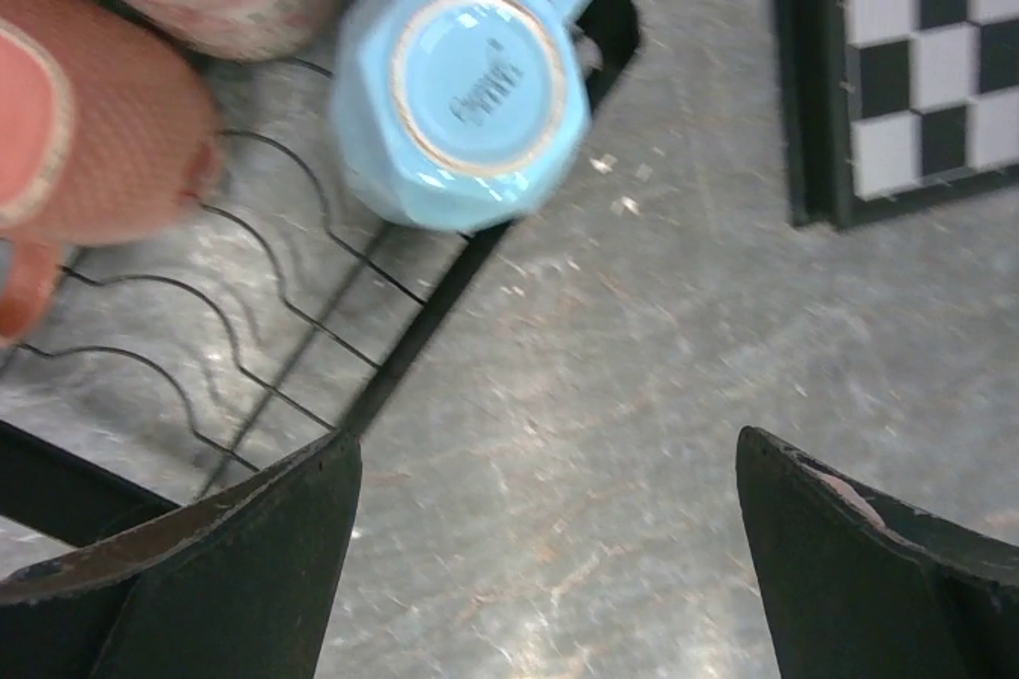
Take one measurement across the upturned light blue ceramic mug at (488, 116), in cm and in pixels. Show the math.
Actual size ≈ 7.4 cm
Edges: (329, 116), (589, 116)
Apparent size = 589 - 329 = 260 px
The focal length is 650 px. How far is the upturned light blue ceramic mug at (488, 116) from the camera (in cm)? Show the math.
Depth = focal length · actual size / apparent size = 650 · 7.4 / 260 = 18.5 cm
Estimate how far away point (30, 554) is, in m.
0.298
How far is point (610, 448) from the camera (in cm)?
36.8
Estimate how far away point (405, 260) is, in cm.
31.1
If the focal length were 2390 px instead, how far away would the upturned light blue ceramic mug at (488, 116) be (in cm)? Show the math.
Depth = focal length · actual size / apparent size = 2390 · 7.4 / 260 = 68.0 cm
